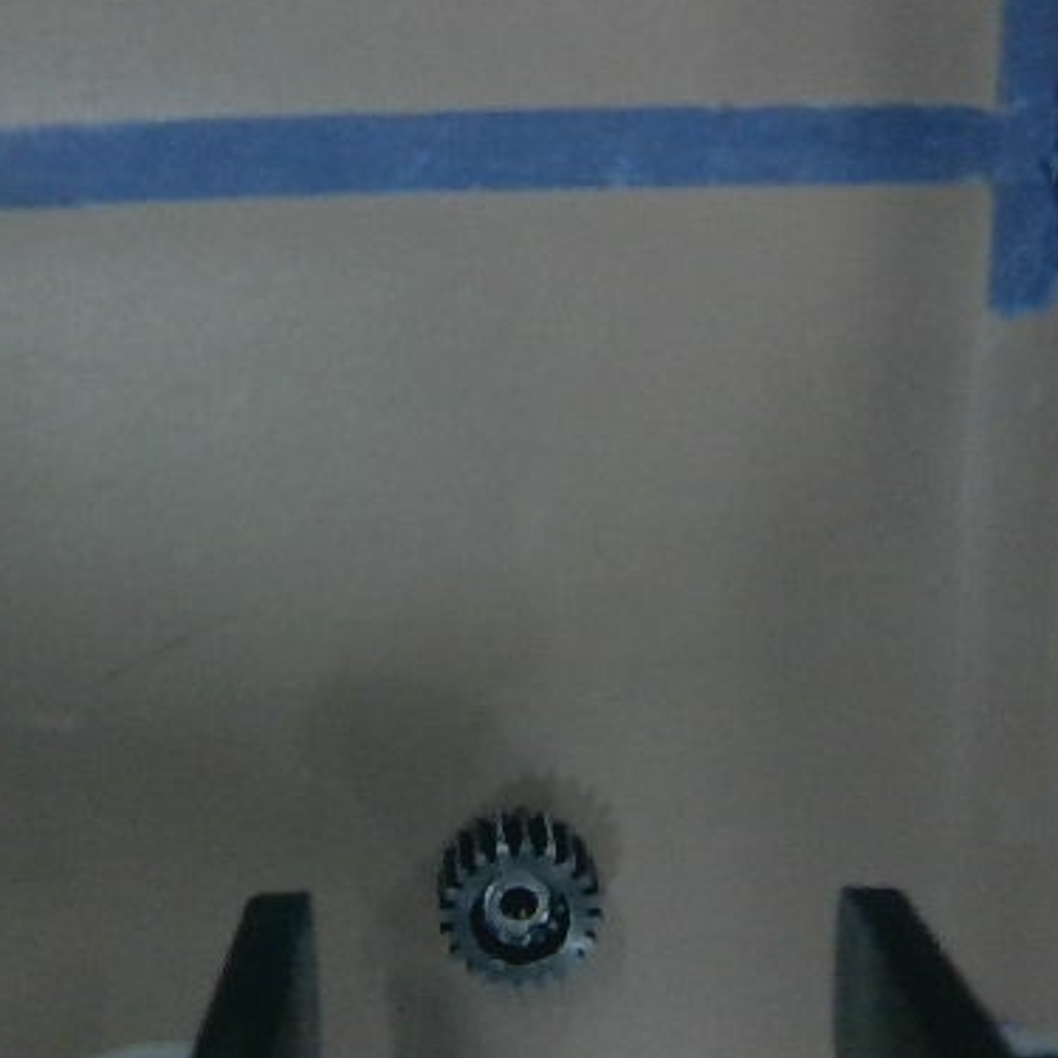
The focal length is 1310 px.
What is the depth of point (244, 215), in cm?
16.6
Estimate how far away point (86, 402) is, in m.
0.170
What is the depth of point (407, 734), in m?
0.179
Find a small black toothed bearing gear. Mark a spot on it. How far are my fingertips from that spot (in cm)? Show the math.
Where the fingertips would meet: pixel (571, 953), depth: about 16.0 cm
Small black toothed bearing gear: pixel (514, 876), depth: about 17.7 cm
Ahead = object depth - fingertip depth = 17.7 - 16.0 = 1.7 cm
Right of the fingertips: about -0.6 cm
Down from the fingertips: about -0.4 cm
Distance = sqrt(ahead^2 + right^2 + down^2) = sqrt(1.7^2 + (-0.6)^2 + (-0.4)^2) = 1.8 cm
